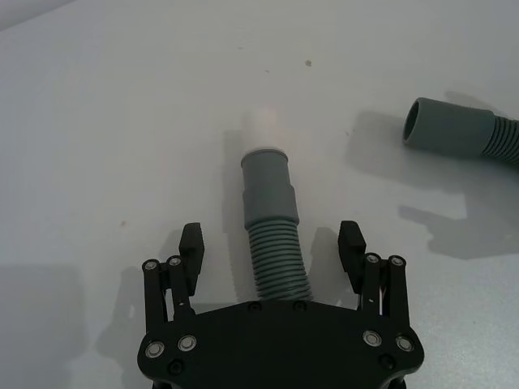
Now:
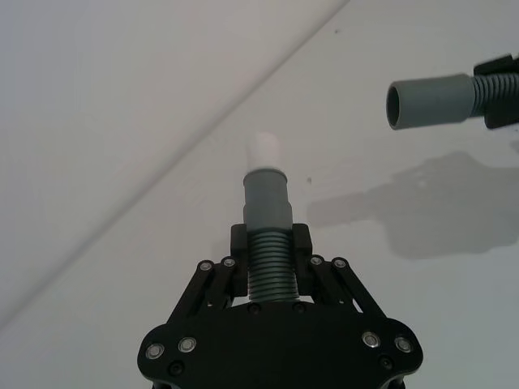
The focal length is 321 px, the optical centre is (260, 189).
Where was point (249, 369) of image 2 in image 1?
on the gripper
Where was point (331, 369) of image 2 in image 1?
on the gripper
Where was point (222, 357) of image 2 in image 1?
on the gripper
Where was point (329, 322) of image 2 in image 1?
on the gripper
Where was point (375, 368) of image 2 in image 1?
on the gripper
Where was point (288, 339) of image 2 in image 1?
on the gripper
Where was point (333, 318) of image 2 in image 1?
on the gripper
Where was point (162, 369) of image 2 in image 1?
on the gripper
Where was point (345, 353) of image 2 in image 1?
on the gripper
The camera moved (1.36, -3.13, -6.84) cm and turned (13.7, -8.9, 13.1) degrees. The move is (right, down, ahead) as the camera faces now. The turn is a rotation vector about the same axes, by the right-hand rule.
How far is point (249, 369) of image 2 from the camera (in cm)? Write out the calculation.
Same point in image 1: it moves with the camera, so can't triangulate
Estimated depth ≈ 8.5 cm
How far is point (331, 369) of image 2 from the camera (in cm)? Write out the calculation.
Same point in image 1: it moves with the camera, so can't triangulate
Estimated depth ≈ 8.4 cm
